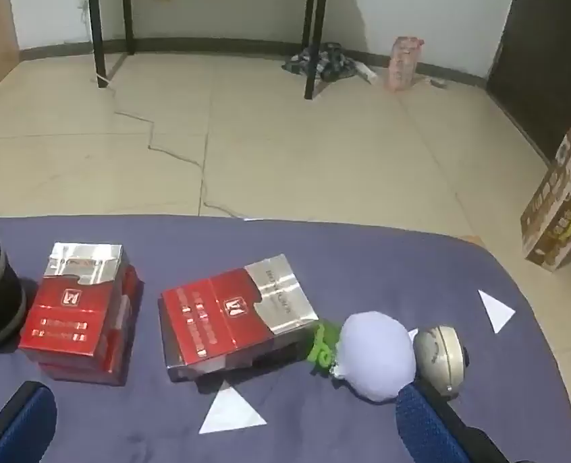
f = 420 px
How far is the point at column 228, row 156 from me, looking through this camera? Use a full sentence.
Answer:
The point at column 228, row 156 sits 125 centimetres from the camera.
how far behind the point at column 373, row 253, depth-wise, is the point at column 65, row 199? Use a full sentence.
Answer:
Along the depth axis, the point at column 65, row 199 lies beyond the point at column 373, row 253 by 68 centimetres.
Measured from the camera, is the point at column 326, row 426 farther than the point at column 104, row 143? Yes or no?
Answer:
no
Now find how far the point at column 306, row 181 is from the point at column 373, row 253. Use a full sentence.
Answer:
The vector from the point at column 373, row 253 to the point at column 306, row 181 has a length of 87 centimetres.
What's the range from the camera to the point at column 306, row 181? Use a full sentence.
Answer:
Looking through the camera, the point at column 306, row 181 is about 121 centimetres away.
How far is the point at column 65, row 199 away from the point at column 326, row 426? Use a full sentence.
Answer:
A string stretched from the point at column 65, row 199 to the point at column 326, row 426 would measure 103 centimetres.
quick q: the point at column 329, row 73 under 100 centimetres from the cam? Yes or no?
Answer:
no
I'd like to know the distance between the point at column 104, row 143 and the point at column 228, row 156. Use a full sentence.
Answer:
The direct distance between the point at column 104, row 143 and the point at column 228, row 156 works out to 41 centimetres.
